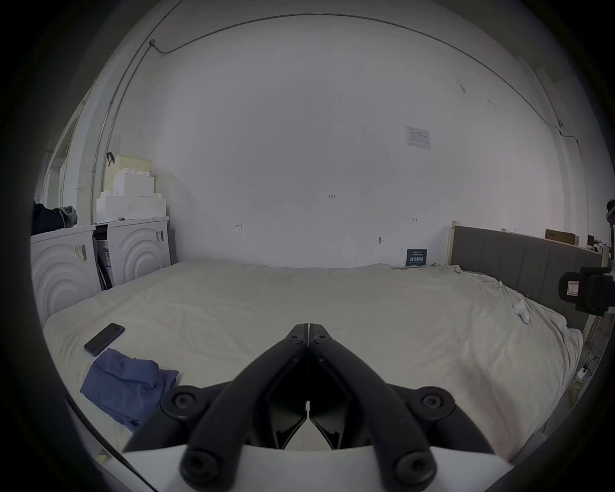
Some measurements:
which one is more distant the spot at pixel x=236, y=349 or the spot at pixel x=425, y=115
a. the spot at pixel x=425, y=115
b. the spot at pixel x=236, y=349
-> a
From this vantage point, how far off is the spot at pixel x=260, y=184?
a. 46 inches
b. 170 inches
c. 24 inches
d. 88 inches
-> a
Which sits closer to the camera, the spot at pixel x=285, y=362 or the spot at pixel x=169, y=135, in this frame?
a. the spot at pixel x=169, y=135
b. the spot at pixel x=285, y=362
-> b
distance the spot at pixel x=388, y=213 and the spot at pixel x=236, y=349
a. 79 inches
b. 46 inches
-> b
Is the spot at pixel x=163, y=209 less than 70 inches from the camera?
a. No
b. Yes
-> b
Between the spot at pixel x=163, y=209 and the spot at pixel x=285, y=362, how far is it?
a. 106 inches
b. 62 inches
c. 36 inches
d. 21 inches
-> b
